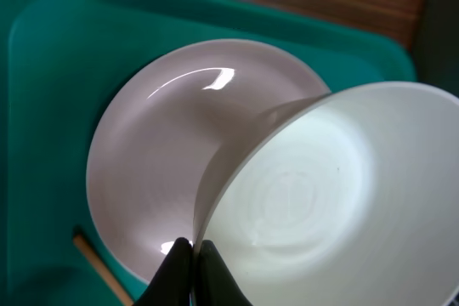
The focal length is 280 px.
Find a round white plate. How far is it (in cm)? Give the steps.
Pixel: (147, 161)
Endpoints: (97, 230), (267, 45)
Apparent span = sqrt((267 - 97)^2 + (230 - 45)^2) = 251 px
Real span ≈ 16.3 cm
Depth = focal length * real span / apparent span = 280 * 16.3 / 251 = 18.2 cm
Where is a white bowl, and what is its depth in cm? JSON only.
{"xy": [330, 187], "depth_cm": 13.4}
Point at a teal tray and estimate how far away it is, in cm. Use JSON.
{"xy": [33, 102], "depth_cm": 17.5}
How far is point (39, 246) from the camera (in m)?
0.20
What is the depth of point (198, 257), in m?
0.08
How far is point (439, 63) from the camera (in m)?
0.20
